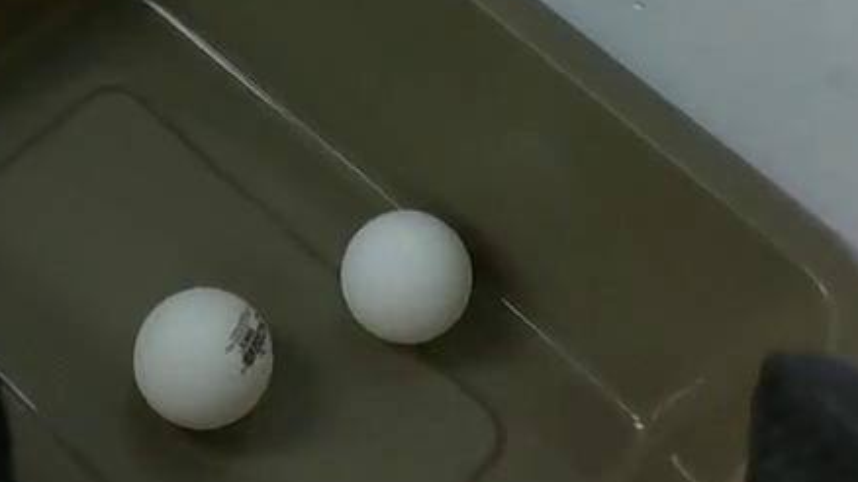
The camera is 49.8 cm above the counter.
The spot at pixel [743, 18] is 13.2 cm above the counter.
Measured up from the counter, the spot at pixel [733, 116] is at 9.6 cm.
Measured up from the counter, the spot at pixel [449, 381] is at 0.0 cm.
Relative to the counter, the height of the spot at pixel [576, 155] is 7.0 cm.
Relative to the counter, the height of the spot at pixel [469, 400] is 0.0 cm.
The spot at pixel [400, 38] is 6.2 cm above the counter.
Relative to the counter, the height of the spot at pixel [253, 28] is 2.3 cm.
